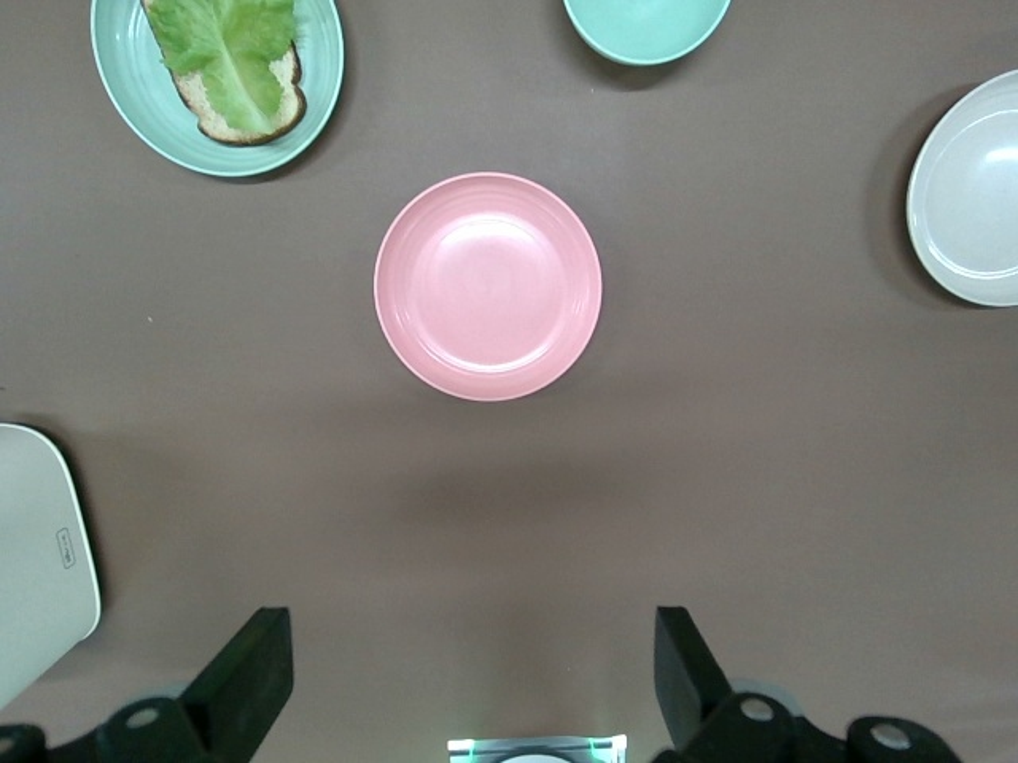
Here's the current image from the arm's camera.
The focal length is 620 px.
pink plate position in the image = <490, 286>
